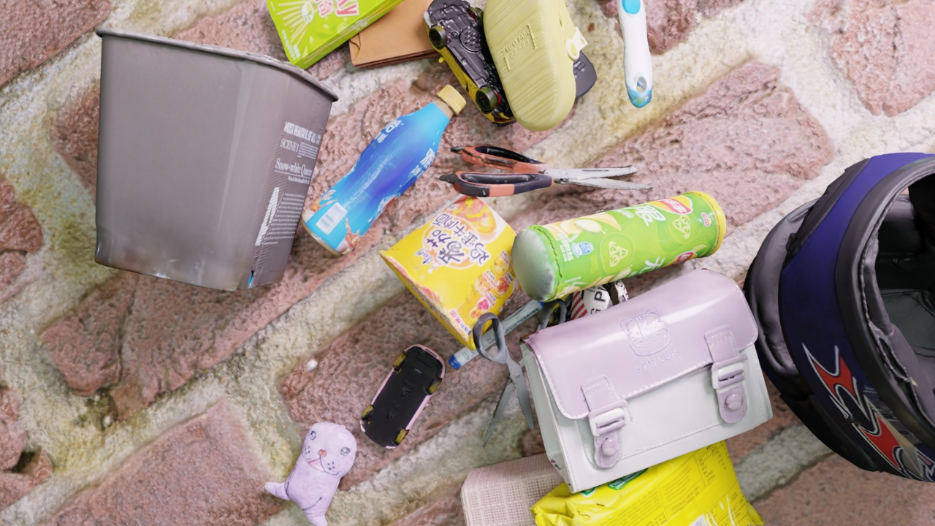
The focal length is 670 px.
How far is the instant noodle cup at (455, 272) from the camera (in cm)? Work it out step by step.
Edge pixels: (380, 252), (474, 347)
True span across the view ≈ 13.7 cm
Apparent span = sqrt((474 - 380)^2 + (347 - 252)^2) = 134 px
Depth = focal length * true span / apparent span = 670 * 13.7 / 134 = 68.5 cm
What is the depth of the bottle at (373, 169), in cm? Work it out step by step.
Edge pixels: (459, 92), (317, 242)
True span across the view ≈ 22.4 cm
Apparent span = sqrt((459 - 317)^2 + (242 - 92)^2) = 207 px
Depth = focal length * true span / apparent span = 670 * 22.4 / 207 = 72.5 cm
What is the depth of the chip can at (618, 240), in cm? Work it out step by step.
Edge pixels: (513, 270), (723, 211)
True span across the view ≈ 21.3 cm
Apparent span = sqrt((723 - 513)^2 + (270 - 211)^2) = 218 px
Depth = focal length * true span / apparent span = 670 * 21.3 / 218 = 65.5 cm
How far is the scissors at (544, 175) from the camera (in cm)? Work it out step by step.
Edge pixels: (446, 173), (632, 173)
True span across the view ≈ 19.6 cm
Apparent span = 632 - 446 = 186 px
Depth = focal length * true span / apparent span = 670 * 19.6 / 186 = 70.6 cm
